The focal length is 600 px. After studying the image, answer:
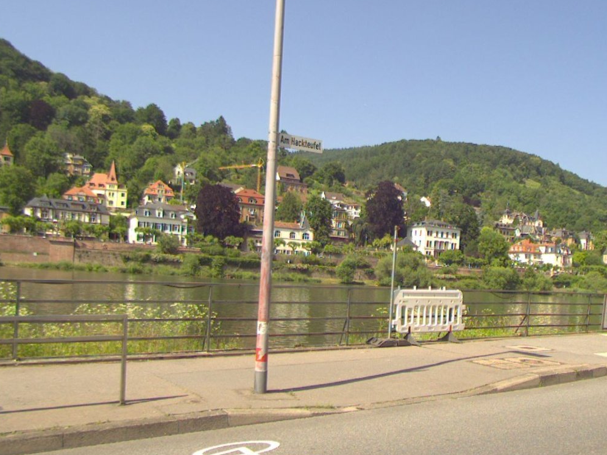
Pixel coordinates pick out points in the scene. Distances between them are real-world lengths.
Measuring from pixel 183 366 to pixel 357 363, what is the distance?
2548 mm

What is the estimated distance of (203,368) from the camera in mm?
8023

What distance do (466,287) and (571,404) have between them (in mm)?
5671

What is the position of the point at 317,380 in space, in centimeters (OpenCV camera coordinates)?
(19, 194, 781)

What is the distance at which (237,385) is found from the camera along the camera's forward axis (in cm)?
713

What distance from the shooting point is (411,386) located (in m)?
7.82

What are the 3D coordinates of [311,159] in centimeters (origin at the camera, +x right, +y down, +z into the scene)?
(11, -78, 734)

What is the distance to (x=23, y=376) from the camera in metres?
7.40

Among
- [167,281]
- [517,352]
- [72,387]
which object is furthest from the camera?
[517,352]

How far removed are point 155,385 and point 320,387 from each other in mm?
2009

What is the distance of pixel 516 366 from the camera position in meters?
8.84

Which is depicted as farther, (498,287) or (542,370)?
(498,287)

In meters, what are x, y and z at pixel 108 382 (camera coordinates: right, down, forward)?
(-2.28, 1.75, 7.05)

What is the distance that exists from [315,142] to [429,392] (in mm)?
3403

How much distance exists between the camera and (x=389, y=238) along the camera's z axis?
11.3 m

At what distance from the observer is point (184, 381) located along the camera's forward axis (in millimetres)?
7155

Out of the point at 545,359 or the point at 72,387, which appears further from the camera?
the point at 545,359

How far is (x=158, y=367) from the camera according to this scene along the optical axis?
26.7 feet

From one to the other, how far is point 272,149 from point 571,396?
4.94 metres

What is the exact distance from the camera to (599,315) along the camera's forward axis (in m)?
15.9

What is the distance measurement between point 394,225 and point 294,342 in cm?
287

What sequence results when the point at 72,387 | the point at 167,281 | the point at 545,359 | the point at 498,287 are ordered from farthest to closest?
the point at 498,287
the point at 545,359
the point at 167,281
the point at 72,387
